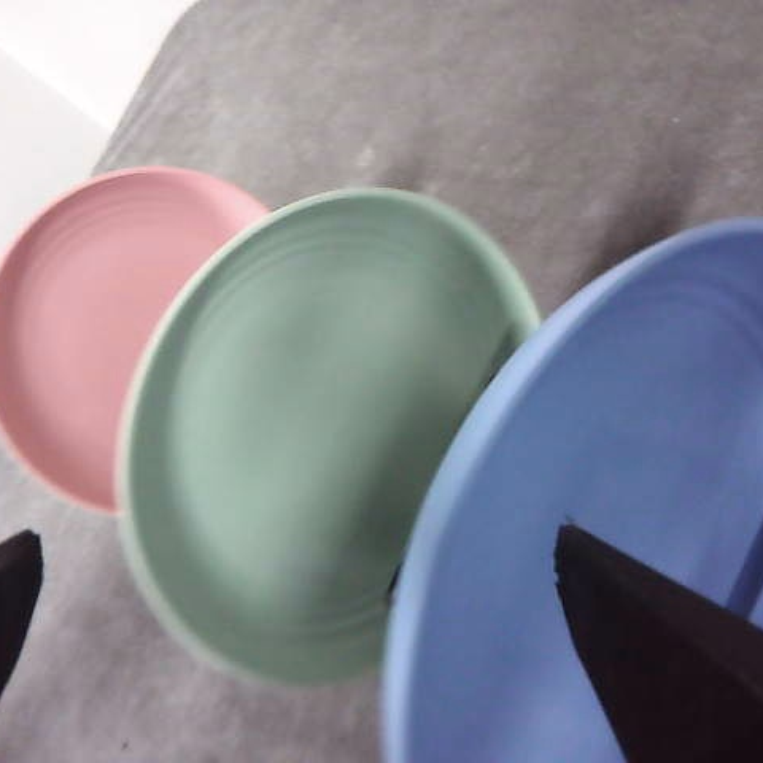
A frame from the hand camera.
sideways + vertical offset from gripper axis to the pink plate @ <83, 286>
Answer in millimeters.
The alignment correction needed for the pink plate @ <83, 286> in the end effector's frame is 123 mm to the left and 26 mm down.

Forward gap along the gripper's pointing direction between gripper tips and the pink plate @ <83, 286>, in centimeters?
That'd be 29.5 cm.

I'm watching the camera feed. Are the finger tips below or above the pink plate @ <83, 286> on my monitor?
In the shot, the finger tips are below the pink plate @ <83, 286>.

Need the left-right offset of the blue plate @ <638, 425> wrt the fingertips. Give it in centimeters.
Just about 9.0 cm to the right.

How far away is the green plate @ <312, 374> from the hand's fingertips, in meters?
Close to 0.172 m.

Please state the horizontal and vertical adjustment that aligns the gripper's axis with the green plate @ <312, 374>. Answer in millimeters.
It's 5 mm to the right and 32 mm down.

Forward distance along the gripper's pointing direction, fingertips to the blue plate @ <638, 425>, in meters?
Estimated 0.072 m.

